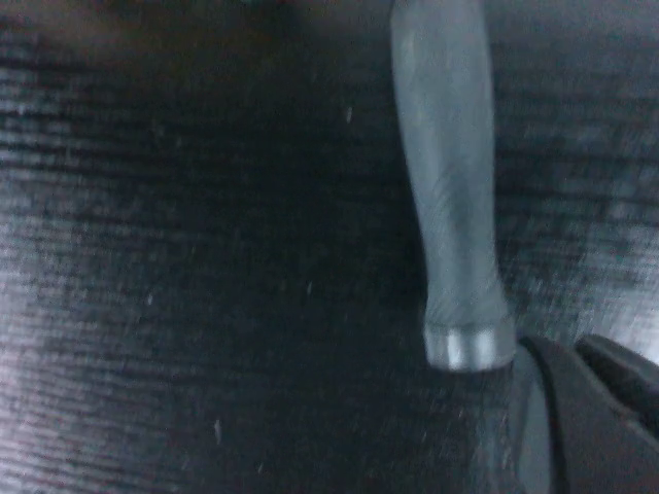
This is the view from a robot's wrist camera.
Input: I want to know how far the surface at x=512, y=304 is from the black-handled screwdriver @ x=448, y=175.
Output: 4.0cm
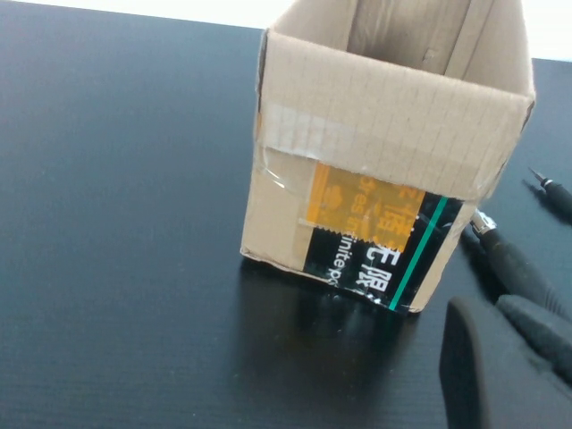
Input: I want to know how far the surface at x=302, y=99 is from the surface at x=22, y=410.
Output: 17.2cm
